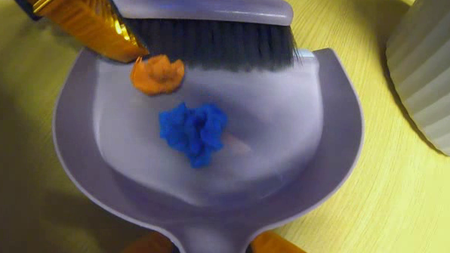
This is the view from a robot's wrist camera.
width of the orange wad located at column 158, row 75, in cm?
4.0cm

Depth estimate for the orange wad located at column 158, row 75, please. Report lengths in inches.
6.4in

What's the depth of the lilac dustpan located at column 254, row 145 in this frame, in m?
0.159m

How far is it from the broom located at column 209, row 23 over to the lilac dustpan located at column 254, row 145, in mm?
100mm

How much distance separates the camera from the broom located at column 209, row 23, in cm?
15.6cm

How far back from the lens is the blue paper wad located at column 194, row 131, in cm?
15.7cm

